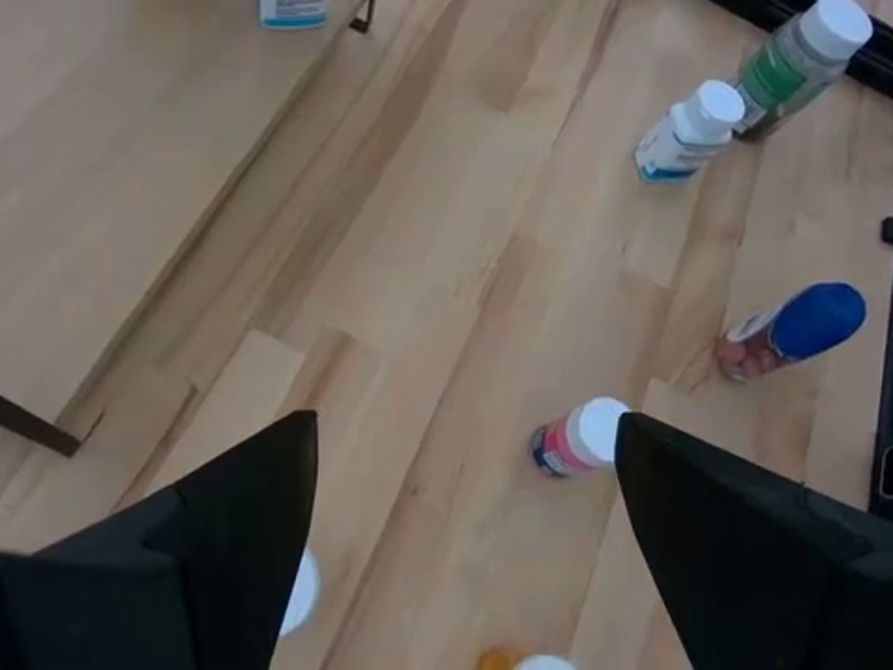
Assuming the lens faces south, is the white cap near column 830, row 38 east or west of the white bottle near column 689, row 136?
west
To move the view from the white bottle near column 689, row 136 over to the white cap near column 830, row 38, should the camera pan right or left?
right
